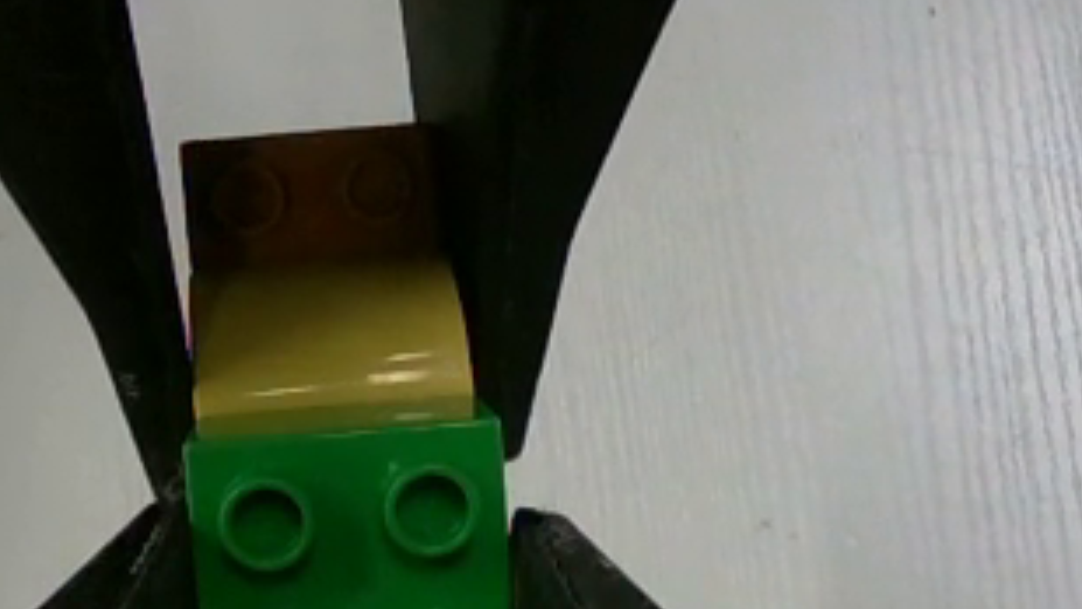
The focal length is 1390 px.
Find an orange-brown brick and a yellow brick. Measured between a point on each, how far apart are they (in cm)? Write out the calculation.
Orange-brown brick: pixel (341, 194), depth ≈ 16.8 cm
Yellow brick: pixel (316, 348), depth ≈ 15.4 cm
Gap across the image ≈ 1.9 cm
Depth gap = 16.8 - 15.4 = 1.4 cm
Distance = √(gap across the image² + depth gap²) = √(1.9² + 1.4²) = 2.4 cm
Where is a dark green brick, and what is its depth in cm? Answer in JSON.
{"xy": [348, 544], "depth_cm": 13.5}
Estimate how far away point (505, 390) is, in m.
0.167
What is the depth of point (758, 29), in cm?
37.8
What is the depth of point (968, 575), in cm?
32.9
